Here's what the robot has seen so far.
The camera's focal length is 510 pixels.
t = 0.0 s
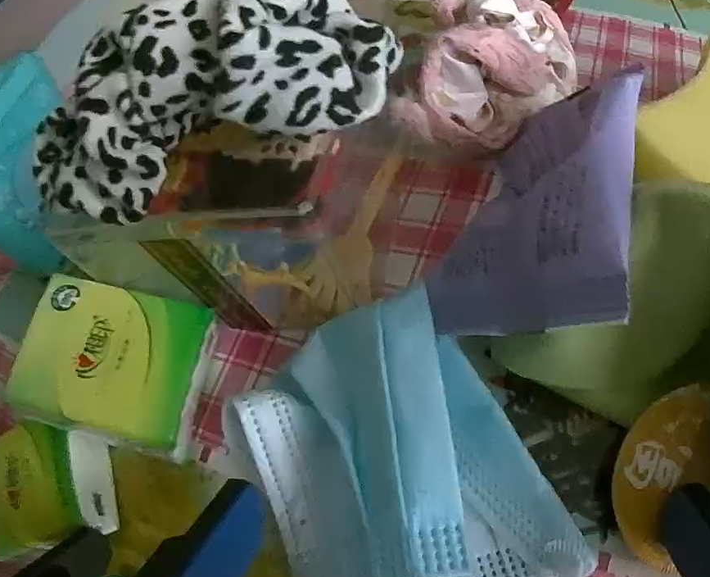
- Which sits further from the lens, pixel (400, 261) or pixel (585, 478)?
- Pixel (400, 261) is more distant.
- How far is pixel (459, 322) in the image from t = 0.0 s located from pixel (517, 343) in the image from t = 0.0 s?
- approx 0.017 metres
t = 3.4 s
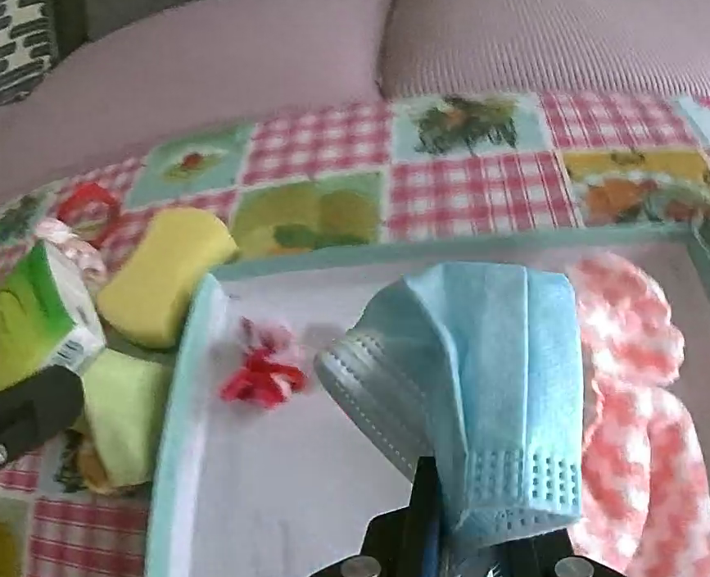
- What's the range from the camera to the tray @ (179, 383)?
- It's about 0.262 metres away.
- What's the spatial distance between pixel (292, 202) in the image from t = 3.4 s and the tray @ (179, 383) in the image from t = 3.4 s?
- Approximately 0.165 metres.
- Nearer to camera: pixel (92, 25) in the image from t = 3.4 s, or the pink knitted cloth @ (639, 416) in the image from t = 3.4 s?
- That's the pink knitted cloth @ (639, 416) in the image from t = 3.4 s.
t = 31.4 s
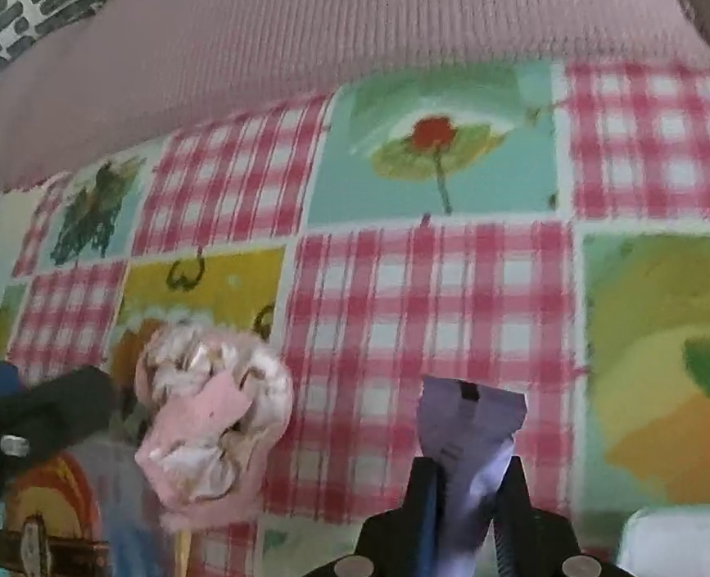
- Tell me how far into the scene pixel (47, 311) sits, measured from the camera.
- That's 0.307 metres.
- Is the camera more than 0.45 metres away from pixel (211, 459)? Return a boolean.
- False
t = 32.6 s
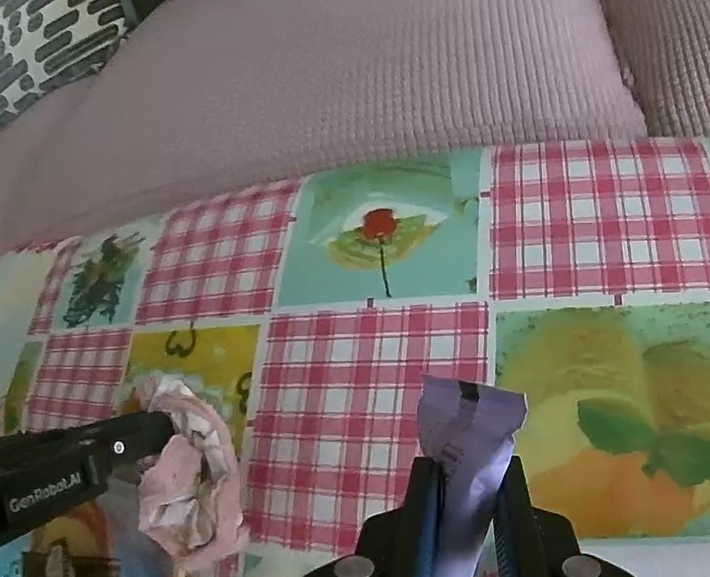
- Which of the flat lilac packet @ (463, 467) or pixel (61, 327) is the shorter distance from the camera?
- The flat lilac packet @ (463, 467) is closest.
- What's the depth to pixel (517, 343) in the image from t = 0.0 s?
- It's roughly 0.122 metres from the lens.
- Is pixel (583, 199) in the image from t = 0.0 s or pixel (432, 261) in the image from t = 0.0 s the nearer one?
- Looks like pixel (583, 199) in the image from t = 0.0 s.
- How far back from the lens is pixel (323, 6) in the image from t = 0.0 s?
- 0.105 metres, roughly.
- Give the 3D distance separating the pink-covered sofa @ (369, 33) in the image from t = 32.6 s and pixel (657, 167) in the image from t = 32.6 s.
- Looks like 0.277 metres.
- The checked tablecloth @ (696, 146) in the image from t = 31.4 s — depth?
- Around 0.175 metres.
